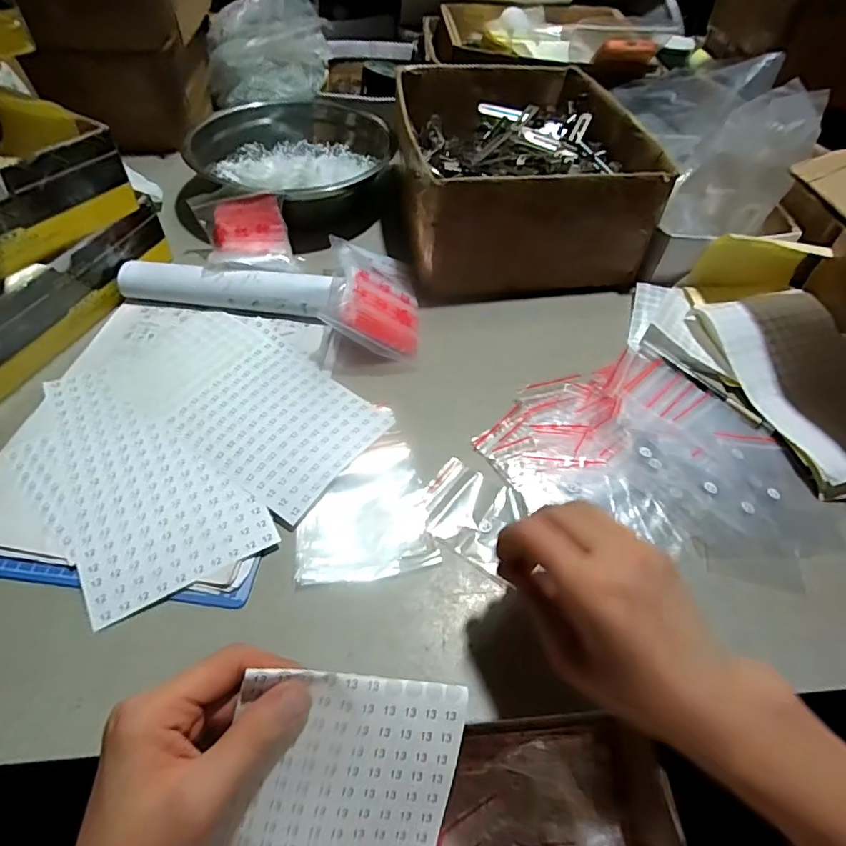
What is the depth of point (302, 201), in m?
0.603
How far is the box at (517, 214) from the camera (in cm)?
62.1
